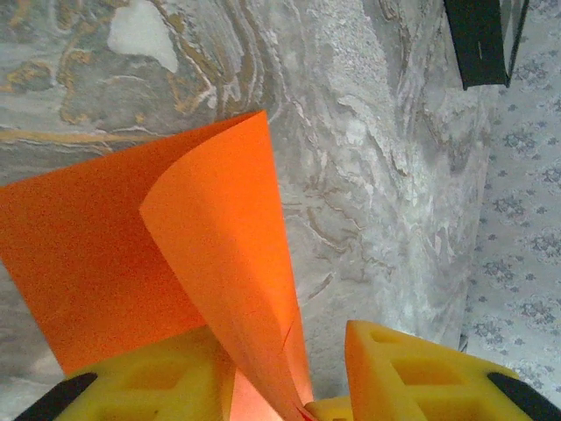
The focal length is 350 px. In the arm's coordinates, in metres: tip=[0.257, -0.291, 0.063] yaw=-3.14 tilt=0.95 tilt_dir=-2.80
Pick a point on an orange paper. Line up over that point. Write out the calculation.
Orange paper: pixel (114, 278)
Going straight down, the gripper lands at: (196, 302)
Offset right in the picture ~ -0.025 m
Offset up in the picture ~ 0.015 m
Picture right, in the arm's axes = (cos(yaw), sin(yaw)) = (cos(-3.14), sin(-3.14)) = (-1.000, -0.002)
Picture up, in the arm's axes = (-sin(yaw), cos(yaw)) = (0.002, -1.000)
Move = offset right * picture right + offset up * picture up = -0.025 * (-1.000, -0.002) + 0.015 * (0.002, -1.000) = (0.025, -0.015) m
Goal = tip + move = (0.257, -0.291) + (0.025, -0.015) = (0.282, -0.306) m
Length of the move = sqrt(0.025**2 + (-0.015)**2) = 0.029 m
Lined up already (within 0.02 m)? 0.029 >= 0.02, so no
